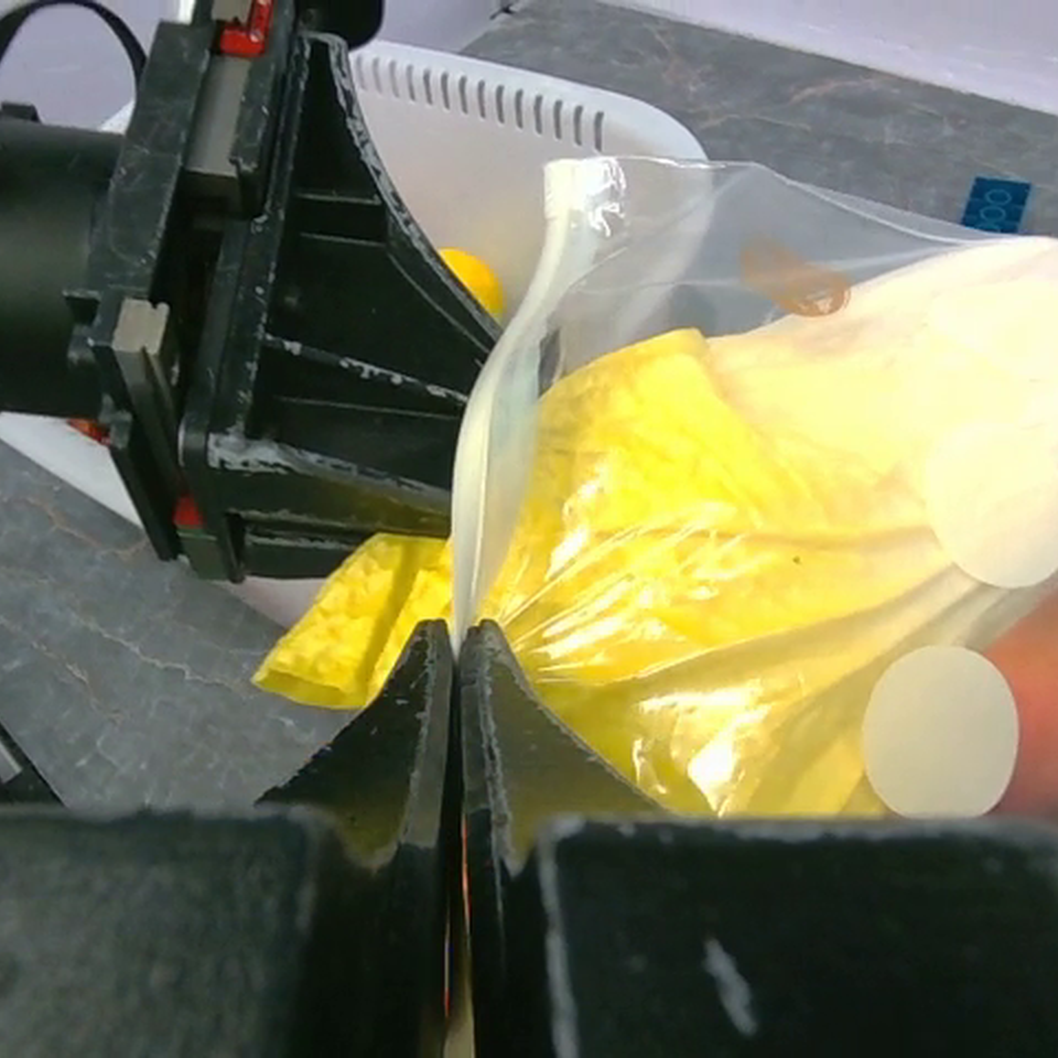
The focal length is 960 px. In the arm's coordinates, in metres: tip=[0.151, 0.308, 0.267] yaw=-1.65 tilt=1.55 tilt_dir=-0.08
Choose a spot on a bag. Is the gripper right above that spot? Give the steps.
Bag: at (929, 545)
Spot straight below the gripper: (590, 1001)
Gap right in the image ≈ 0.079 m
Gap up in the image ≈ 0.018 m
Image right, in the arm's axes = (cos(yaw), sin(yaw)) = (cos(-1.65), sin(-1.65)) = (-0.079, -0.997)
Image up, in the arm's axes = (-sin(yaw), cos(yaw)) = (0.997, -0.079)
Move = gap right * image right + gap up * image up = 0.079 * (-0.079, -0.997) + 0.018 * (0.997, -0.079) = (0.012, -0.080) m
Goal = tip + move = (0.151, 0.308) + (0.012, -0.080) = (0.163, 0.228) m
Length of the move = sqrt(0.012^2 + (-0.080)^2) = 0.081 m
Lined up (within 0.02 m)? 0.081 >= 0.02, so no
